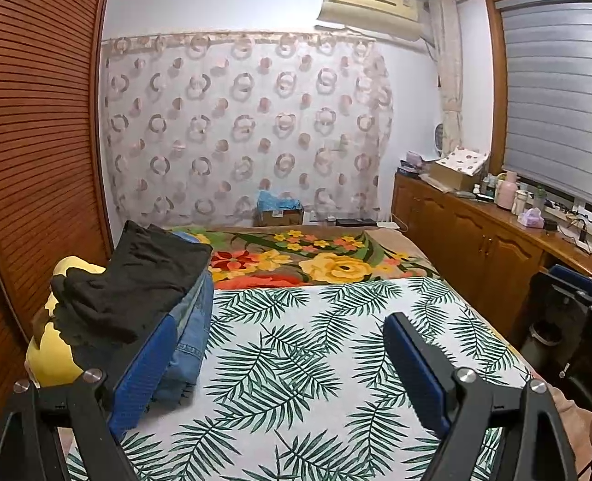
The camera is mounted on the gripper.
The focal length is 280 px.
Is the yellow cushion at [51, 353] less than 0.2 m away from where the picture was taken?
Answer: no
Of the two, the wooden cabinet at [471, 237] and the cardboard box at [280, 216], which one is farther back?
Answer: cardboard box
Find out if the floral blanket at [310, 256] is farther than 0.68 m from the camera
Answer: yes
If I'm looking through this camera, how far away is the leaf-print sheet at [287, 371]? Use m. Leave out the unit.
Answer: 0.34
